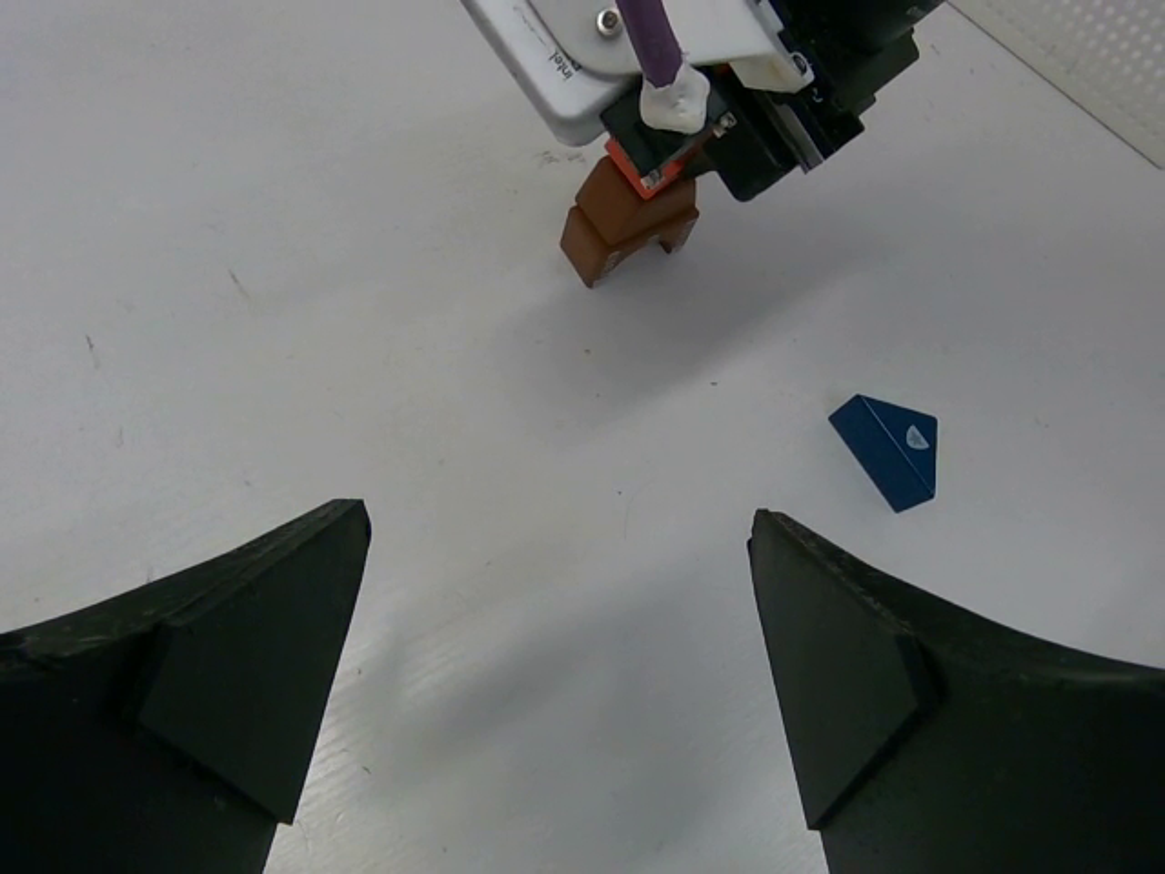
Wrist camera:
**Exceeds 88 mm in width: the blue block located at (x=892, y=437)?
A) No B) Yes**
A

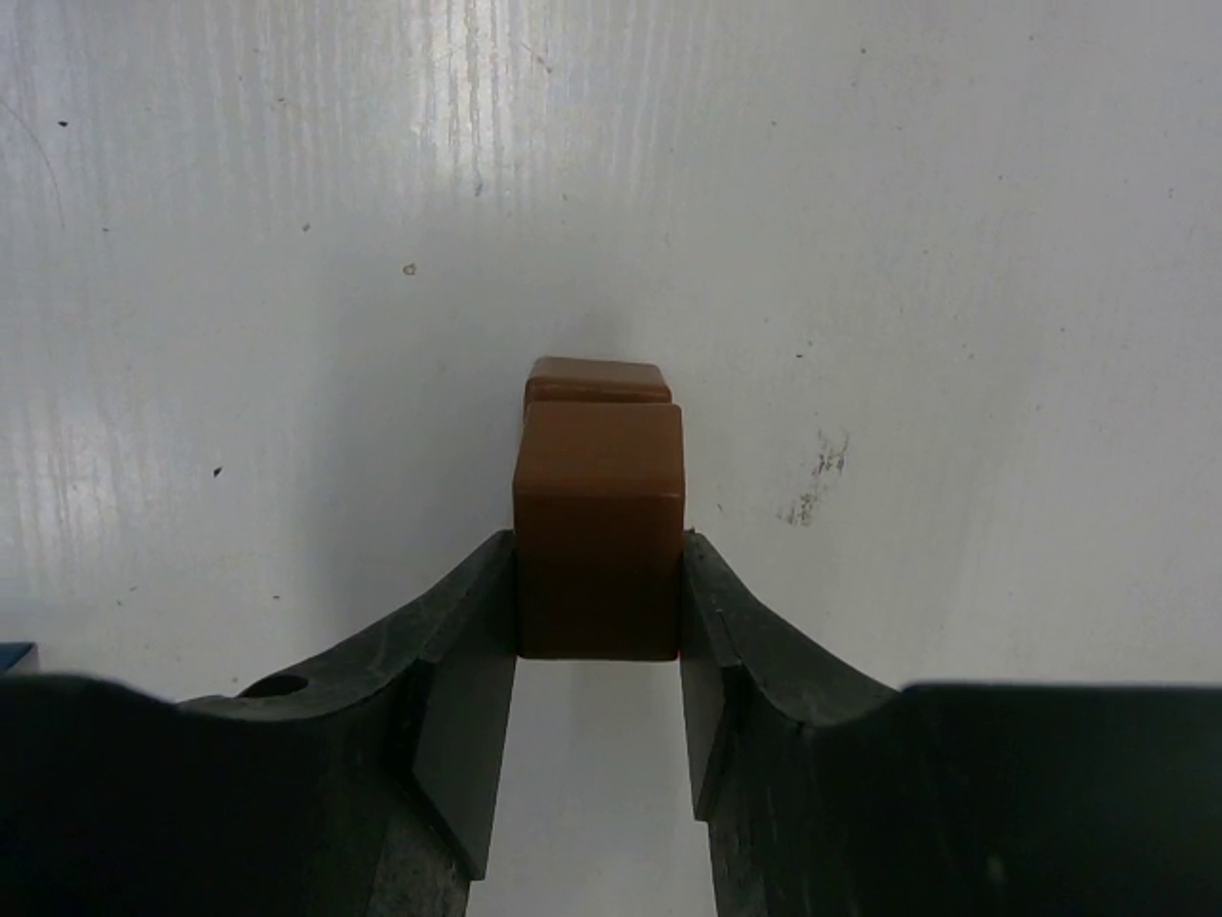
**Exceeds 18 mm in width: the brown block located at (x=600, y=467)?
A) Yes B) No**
A

